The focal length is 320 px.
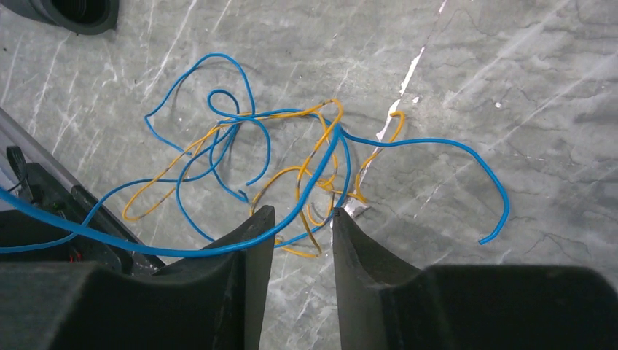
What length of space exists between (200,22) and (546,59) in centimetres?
21.1

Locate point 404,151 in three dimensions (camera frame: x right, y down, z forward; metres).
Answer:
(0.046, -0.011, 0.162)

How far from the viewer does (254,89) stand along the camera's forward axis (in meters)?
0.205

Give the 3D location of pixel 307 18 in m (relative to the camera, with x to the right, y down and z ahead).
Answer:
(-0.004, -0.091, 0.184)

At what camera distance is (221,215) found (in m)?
0.227

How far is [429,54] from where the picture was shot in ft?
0.504

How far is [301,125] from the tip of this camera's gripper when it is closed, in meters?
0.063

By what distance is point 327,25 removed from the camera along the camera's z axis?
17.8 centimetres

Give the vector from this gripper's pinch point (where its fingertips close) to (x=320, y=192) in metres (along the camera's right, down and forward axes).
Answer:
(0.009, -0.008, 0.038)

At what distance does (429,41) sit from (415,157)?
2.24 inches

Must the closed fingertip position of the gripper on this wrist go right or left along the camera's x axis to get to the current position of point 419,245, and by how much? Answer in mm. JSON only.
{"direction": "right", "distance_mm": 59}

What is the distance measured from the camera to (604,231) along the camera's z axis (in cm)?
12.6

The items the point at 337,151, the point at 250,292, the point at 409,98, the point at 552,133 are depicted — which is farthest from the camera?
the point at 337,151

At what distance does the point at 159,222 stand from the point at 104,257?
0.077m

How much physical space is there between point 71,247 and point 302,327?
25.4cm

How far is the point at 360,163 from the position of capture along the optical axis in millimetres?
174

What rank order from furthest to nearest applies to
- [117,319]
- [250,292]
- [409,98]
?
[409,98] > [250,292] > [117,319]

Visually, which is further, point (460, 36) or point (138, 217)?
point (138, 217)

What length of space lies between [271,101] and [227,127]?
4.1 cm

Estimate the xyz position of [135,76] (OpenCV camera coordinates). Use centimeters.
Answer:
(-15.2, -8.2, 26.5)

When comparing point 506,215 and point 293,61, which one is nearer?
point 506,215

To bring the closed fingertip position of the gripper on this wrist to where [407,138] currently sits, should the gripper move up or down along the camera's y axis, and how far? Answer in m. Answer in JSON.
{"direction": "up", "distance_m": 0.036}

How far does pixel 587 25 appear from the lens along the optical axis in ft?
0.409

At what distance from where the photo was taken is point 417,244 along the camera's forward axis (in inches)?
6.36

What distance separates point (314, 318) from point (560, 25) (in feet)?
0.632

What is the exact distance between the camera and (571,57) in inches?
5.03
